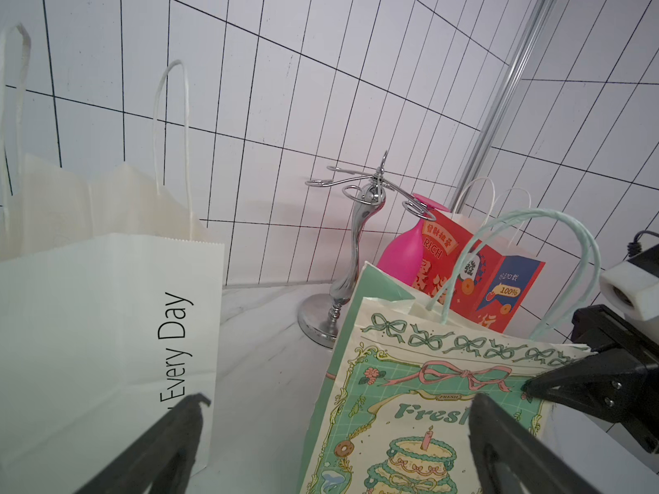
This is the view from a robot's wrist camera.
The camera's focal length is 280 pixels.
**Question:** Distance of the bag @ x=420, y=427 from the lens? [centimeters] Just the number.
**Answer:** 22.2

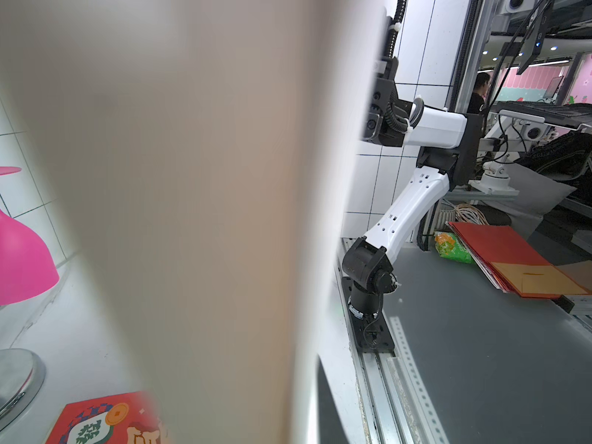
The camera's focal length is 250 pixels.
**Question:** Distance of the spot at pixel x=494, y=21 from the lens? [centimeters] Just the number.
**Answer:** 54.0

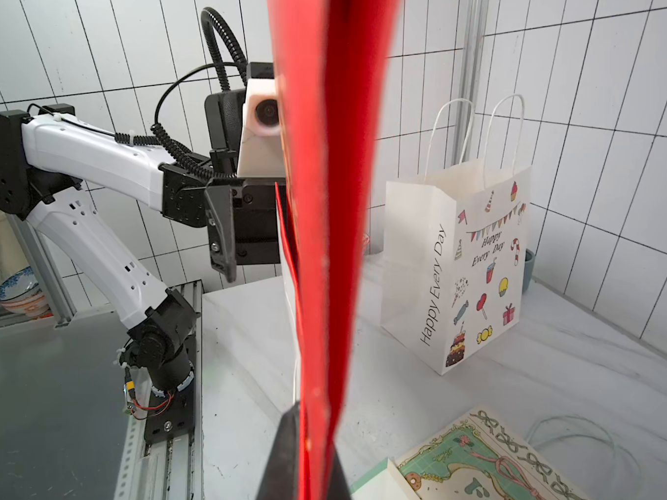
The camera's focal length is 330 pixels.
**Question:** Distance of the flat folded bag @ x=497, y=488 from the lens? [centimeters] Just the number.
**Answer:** 40.2

